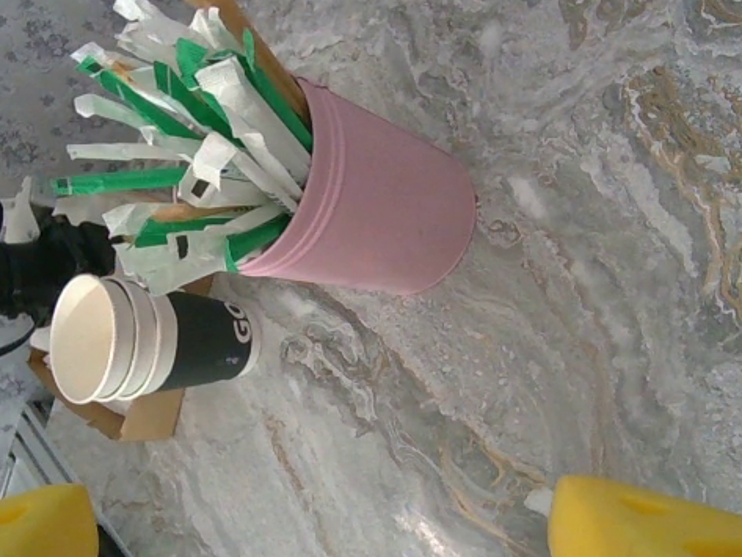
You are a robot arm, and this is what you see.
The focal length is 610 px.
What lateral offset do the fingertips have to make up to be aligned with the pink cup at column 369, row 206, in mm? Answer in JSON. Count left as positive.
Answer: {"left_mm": -27}
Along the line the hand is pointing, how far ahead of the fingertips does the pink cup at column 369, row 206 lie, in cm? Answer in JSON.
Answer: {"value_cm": 22.5}
